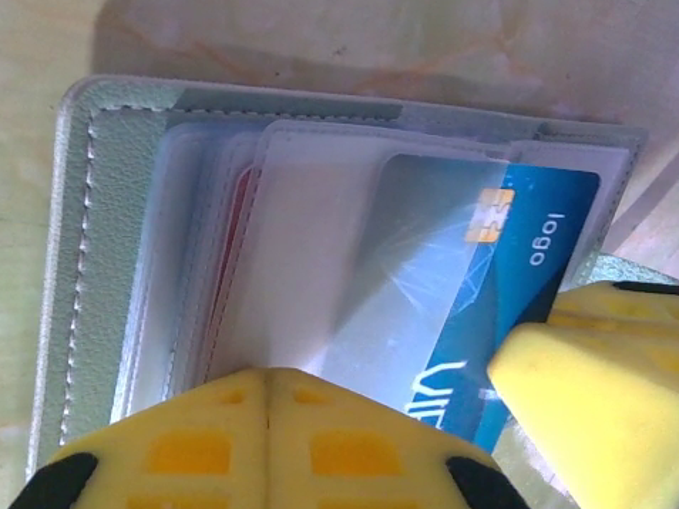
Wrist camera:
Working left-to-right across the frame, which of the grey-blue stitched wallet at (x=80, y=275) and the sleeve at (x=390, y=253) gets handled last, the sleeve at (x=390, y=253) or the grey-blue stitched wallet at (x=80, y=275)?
the sleeve
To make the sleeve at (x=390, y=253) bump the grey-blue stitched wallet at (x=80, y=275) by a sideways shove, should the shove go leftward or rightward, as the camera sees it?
leftward
